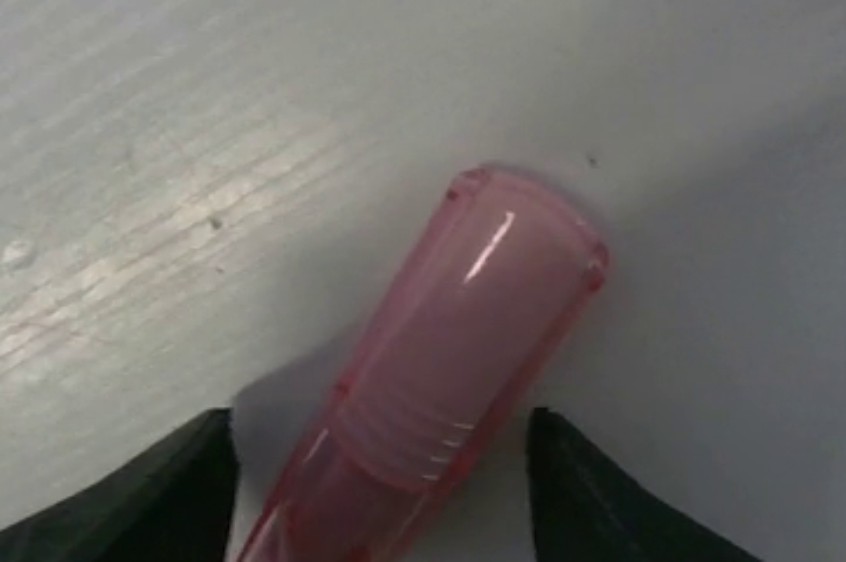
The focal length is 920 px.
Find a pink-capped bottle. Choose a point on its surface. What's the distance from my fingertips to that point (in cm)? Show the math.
Where the fingertips would meet: pixel (377, 439), depth ≈ 14.9 cm
Pink-capped bottle: pixel (490, 291), depth ≈ 13.3 cm
Forward = object depth - fingertip depth = 13.3 - 14.9 = -1.6 cm
Right of the fingertips ≈ 1.7 cm
Down from the fingertips ≈ -2.3 cm
Straight-line distance = √(forward² + right² + down²) = √((-1.6)² + 1.7² + (-2.3)²) = 3.3 cm
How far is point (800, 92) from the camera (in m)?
0.136
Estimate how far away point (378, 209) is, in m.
0.143
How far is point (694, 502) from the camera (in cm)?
14.7
